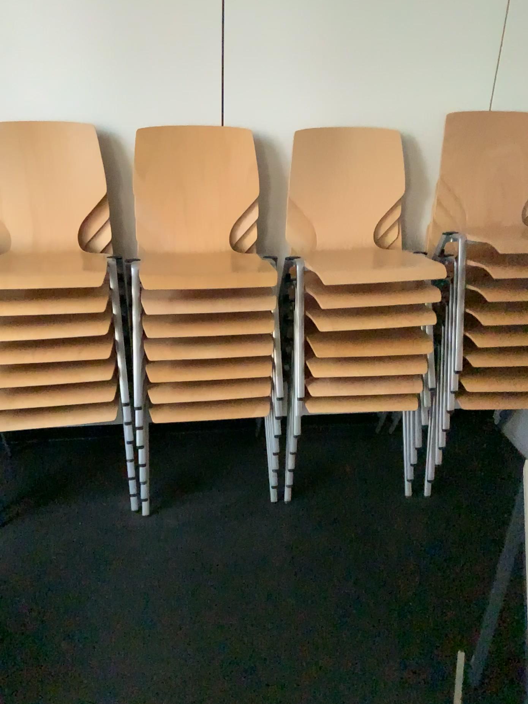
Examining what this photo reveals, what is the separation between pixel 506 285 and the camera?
1.96m

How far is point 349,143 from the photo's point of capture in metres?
2.19

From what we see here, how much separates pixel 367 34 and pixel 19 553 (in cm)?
213

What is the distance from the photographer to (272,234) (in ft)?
7.75

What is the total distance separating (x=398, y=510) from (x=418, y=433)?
308 mm

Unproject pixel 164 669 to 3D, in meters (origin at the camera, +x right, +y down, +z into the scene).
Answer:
(-0.27, 0.87, 1.65)

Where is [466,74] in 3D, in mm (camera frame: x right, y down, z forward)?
(738, -1010, 2202)

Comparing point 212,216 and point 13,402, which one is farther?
point 212,216

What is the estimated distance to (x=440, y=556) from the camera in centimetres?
209

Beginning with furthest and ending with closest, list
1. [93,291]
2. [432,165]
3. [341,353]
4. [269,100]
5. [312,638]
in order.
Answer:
1. [432,165]
2. [269,100]
3. [341,353]
4. [93,291]
5. [312,638]

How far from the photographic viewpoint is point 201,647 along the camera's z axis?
1.72 meters

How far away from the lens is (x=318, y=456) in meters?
2.59

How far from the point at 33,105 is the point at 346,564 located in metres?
1.88

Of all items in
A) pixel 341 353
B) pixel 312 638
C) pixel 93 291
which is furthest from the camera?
pixel 341 353

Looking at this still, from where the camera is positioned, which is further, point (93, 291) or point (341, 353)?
point (341, 353)

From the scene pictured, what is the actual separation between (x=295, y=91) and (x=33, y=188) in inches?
38.4

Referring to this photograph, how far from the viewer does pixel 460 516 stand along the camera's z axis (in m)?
2.28

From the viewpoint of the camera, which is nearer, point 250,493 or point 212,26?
point 212,26

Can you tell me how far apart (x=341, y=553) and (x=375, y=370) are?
0.64 metres

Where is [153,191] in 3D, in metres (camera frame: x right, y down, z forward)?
(-0.39, -0.56, 2.11)

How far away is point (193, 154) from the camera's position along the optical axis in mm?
2110

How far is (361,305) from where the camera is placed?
194cm

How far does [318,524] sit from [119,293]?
3.57ft
